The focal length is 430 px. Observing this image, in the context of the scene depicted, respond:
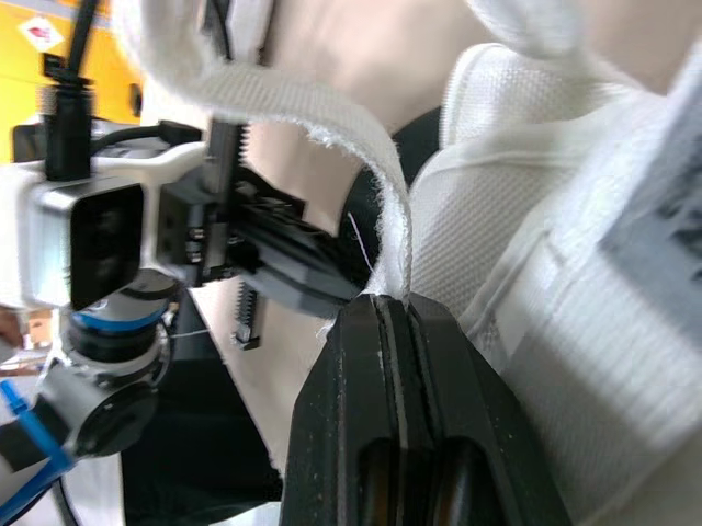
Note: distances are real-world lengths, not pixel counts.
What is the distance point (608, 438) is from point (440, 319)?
3.0cm

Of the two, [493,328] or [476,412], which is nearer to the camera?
[476,412]

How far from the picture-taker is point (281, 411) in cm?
27.7

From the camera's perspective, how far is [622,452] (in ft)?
0.204

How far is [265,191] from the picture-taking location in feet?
0.633

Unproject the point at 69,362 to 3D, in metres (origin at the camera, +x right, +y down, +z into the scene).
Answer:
(-0.179, 0.061, 0.273)

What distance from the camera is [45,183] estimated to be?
0.132 m

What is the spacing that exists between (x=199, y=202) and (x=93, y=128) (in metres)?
0.040

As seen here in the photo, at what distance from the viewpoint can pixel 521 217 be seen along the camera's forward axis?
0.299 feet

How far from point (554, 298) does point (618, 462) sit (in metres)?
0.026

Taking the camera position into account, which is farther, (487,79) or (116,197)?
(116,197)

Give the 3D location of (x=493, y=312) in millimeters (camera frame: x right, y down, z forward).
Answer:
(29, 10, 89)

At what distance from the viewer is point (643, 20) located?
4.23 inches

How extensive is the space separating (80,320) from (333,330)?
241mm

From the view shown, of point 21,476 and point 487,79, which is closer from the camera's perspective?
point 487,79

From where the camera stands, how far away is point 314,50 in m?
0.246

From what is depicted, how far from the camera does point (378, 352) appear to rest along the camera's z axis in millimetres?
67
